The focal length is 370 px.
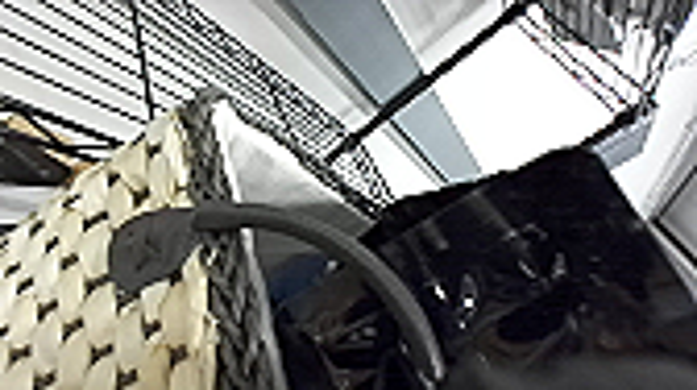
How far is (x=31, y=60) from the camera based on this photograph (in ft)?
1.449

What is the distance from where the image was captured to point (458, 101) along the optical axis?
3.055ft

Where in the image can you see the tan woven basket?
(64, 304)
